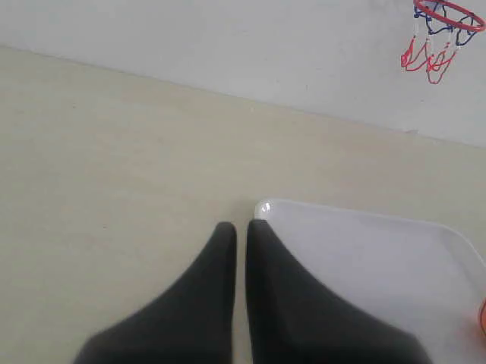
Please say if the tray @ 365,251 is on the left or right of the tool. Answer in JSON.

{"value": "right"}

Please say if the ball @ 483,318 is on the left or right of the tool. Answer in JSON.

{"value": "right"}

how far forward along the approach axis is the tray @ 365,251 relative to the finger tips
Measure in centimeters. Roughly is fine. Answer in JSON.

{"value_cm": 25}

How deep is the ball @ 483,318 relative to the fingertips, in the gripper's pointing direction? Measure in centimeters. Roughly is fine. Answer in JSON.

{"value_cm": 18}

